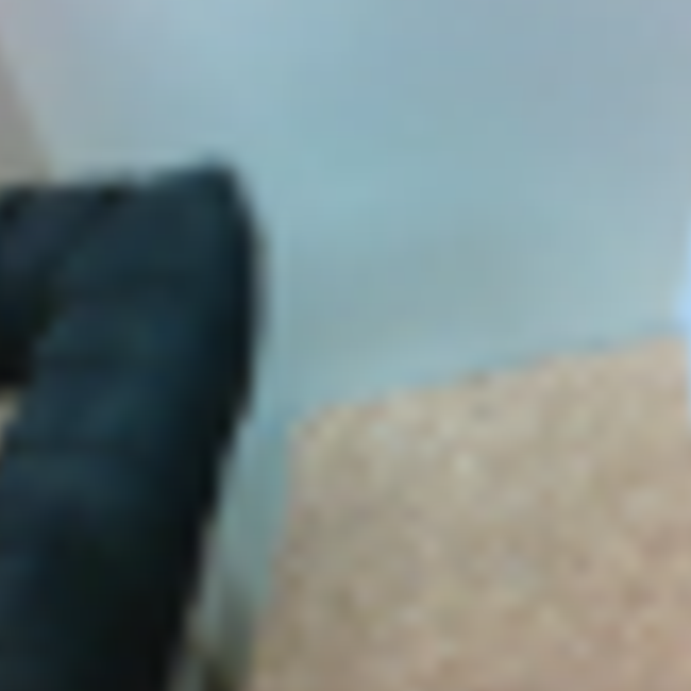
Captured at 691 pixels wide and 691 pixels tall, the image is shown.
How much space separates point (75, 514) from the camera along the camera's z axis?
0.710 feet

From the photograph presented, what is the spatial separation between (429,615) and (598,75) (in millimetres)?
145

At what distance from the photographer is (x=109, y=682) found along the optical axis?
0.20 metres

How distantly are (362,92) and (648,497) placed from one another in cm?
12.9

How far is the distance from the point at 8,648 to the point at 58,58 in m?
0.29

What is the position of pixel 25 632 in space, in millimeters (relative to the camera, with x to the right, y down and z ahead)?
(-36, 32, 200)

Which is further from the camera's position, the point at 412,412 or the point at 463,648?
the point at 412,412

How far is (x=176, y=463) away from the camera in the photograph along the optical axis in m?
0.23

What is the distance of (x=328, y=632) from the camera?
1.405ft

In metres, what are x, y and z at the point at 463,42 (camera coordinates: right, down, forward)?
(0.030, -0.078, 0.454)

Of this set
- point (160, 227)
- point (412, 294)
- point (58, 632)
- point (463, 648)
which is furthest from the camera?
point (412, 294)

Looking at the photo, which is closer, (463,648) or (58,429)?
(58,429)

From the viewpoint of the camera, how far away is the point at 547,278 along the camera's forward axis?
488 mm

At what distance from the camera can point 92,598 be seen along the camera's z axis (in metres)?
0.21

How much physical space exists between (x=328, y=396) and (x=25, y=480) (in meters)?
0.29

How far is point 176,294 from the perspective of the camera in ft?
0.85

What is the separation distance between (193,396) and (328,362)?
0.880 feet

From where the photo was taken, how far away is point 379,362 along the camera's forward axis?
508mm

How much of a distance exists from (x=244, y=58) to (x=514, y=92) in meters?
0.07

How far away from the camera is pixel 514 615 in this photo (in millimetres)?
411

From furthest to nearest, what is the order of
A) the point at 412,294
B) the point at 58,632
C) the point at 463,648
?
the point at 412,294 > the point at 463,648 > the point at 58,632

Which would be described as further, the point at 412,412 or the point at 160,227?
the point at 412,412

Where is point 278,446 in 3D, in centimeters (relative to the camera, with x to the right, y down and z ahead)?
(-2.0, 2.9, 51.4)
